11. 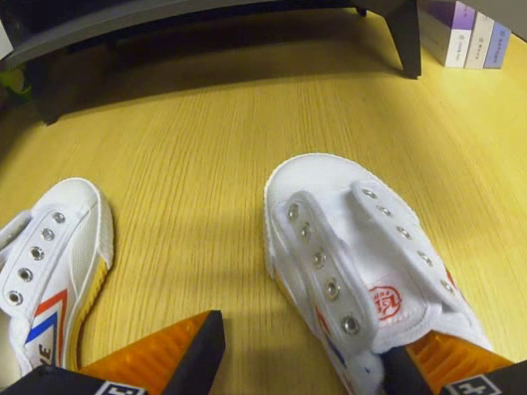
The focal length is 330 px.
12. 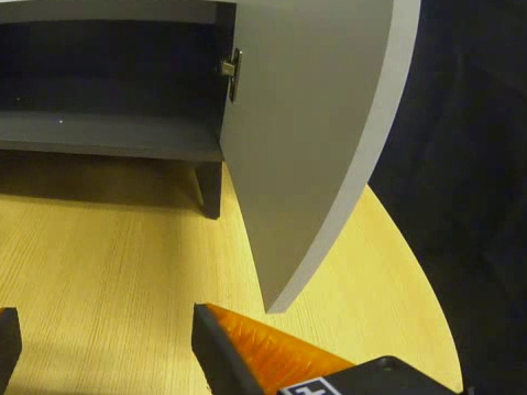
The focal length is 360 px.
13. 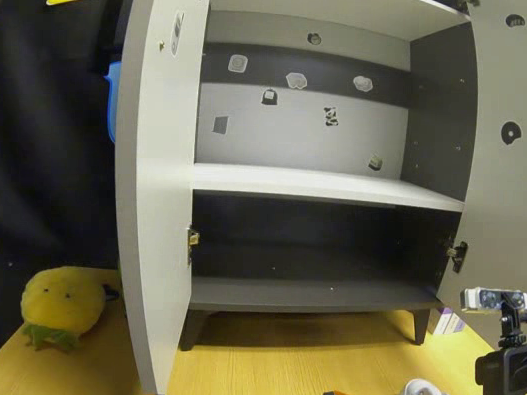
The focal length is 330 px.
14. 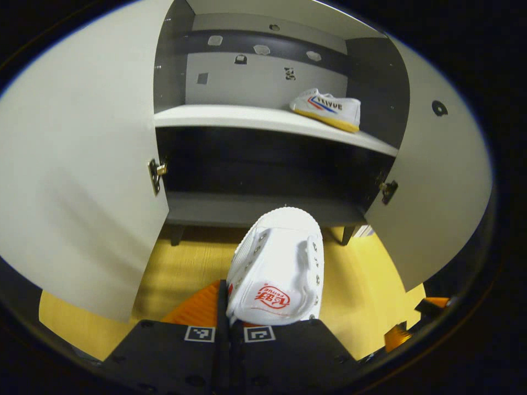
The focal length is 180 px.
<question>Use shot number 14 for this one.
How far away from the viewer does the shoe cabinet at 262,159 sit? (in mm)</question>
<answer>532 mm</answer>
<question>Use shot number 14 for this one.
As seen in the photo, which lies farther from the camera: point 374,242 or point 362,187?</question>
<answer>point 374,242</answer>
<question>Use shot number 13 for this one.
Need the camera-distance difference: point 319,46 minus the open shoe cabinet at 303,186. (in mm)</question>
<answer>242 mm</answer>
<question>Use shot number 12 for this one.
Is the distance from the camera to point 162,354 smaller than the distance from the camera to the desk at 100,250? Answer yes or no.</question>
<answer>yes</answer>
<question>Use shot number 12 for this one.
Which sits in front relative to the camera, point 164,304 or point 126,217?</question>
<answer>point 164,304</answer>
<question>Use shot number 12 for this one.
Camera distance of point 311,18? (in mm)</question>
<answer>180 mm</answer>
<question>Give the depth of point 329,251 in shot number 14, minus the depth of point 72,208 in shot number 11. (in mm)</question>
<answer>238 mm</answer>
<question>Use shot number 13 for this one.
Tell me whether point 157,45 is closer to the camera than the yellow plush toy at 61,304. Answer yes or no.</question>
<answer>yes</answer>
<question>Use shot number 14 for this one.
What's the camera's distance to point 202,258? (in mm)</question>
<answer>347 mm</answer>
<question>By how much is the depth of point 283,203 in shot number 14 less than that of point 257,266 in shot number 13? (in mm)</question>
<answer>220 mm</answer>
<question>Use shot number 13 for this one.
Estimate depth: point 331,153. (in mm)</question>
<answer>728 mm</answer>
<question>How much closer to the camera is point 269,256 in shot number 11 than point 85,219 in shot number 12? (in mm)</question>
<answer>240 mm</answer>
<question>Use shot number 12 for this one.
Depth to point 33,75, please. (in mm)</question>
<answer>498 mm</answer>
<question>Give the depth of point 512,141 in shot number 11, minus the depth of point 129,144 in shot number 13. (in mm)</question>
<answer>48 mm</answer>
